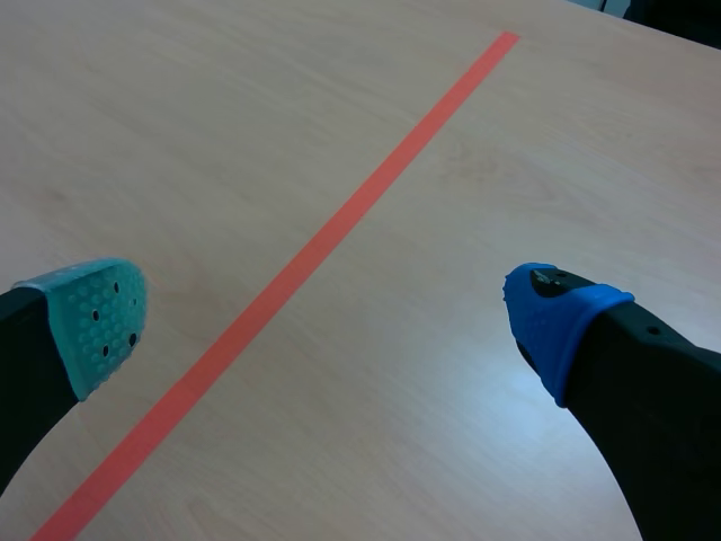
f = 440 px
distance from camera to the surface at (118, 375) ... 297 millimeters
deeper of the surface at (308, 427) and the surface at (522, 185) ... The surface at (522, 185)
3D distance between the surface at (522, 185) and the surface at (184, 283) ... 285 millimeters
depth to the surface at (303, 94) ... 433 millimeters
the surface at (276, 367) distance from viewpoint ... 299 millimeters
